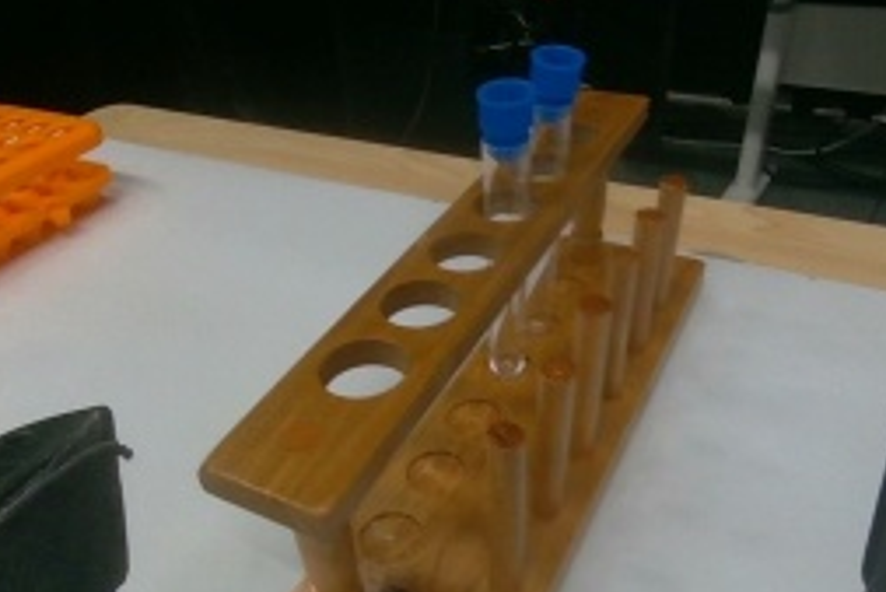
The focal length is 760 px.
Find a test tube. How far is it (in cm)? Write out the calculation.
Pixel: (506, 96)
Edges: (506, 78), (506, 218)
Size in the image = 218 − 78 = 140 px
True size ≈ 4.2 cm
Distance from the camera = focal length × true size / size in the image = 760 × 4.2 / 140 = 22.8 cm
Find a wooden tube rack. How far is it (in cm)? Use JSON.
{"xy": [428, 481], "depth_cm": 25.4}
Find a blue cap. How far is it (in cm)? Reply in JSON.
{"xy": [558, 61], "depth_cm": 24.1}
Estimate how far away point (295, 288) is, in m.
0.38
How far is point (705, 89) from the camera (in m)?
2.00
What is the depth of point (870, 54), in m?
1.41
